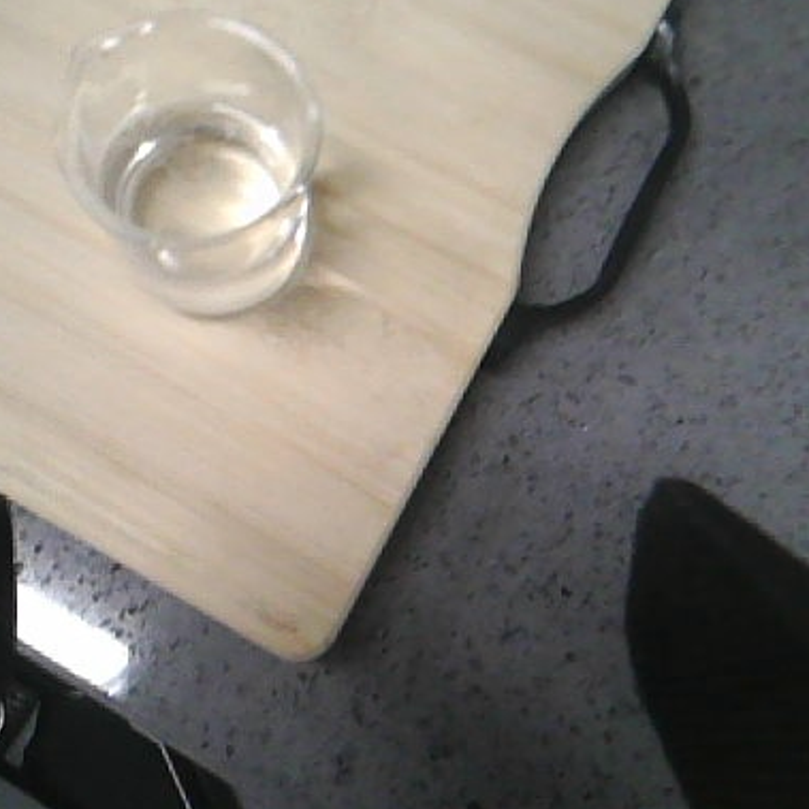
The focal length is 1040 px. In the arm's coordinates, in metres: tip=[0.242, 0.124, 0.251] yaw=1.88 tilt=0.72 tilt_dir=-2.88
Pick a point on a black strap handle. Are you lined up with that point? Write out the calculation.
Black strap handle: pixel (528, 316)
Going straight down, the gripper lands at: (325, 613)
Gap right in the image ≈ 0.051 m
Gap up in the image ≈ 0.067 m
Image right, in the arm's axes = (cos(yaw), sin(yaw)) = (cos(1.88), sin(1.88)) = (-0.304, 0.953)
Image up, in the arm's axes = (-sin(yaw), cos(yaw)) = (-0.953, -0.304)
Move = gap right * image right + gap up * image up = 0.051 * (-0.304, 0.953) + 0.067 * (-0.953, -0.304) = (-0.079, 0.028) m
New position = tip + move = (0.242, 0.124) + (-0.079, 0.028) = (0.163, 0.152) m
Length of the move = sqrt((-0.079)^2 + 0.028^2) = 0.084 m
Lined up (within 0.02 m)? 0.084 >= 0.02, so no
